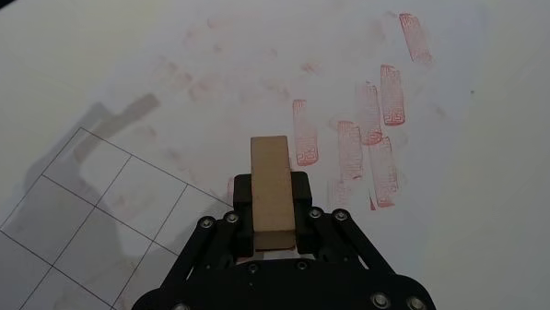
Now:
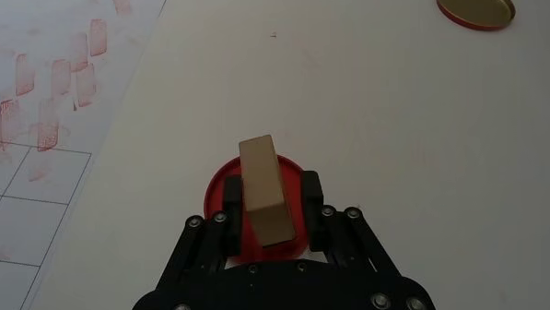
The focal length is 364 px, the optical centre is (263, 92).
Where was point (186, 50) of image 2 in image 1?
[521, 144]
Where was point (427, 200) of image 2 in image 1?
out of view
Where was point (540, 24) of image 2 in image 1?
out of view
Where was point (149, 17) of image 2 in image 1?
[460, 78]
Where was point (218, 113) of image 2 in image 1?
out of view
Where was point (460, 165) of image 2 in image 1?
out of view
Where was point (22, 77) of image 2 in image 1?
[299, 134]
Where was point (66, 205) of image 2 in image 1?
out of view
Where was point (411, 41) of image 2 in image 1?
out of view
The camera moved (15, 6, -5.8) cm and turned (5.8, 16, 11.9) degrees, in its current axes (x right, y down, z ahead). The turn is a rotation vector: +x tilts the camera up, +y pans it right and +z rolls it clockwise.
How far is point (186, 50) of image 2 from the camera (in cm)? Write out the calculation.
Same point in image 1: (521, 144)
Lens distortion: small
Without the rotation = (521, 144) rotated by (-5.8, -16, -11.9) degrees = (401, 134)
Shift in x = 401 - 186 = 215 px
Pixels from centre = 401 - 263 = 138 px
Depth = (focal length * move right - pixels from centre * move ahead) / shift = (364 * 15 - 138 * (-5.8)) / 215 = (5460 - (-800.4)) / 215 = 6260.4 / 215 = 29.1 cm
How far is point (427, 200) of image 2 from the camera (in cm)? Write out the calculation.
Same point in image 1: out of view, so can't triangulate
Depth by eye: about 22.0 cm
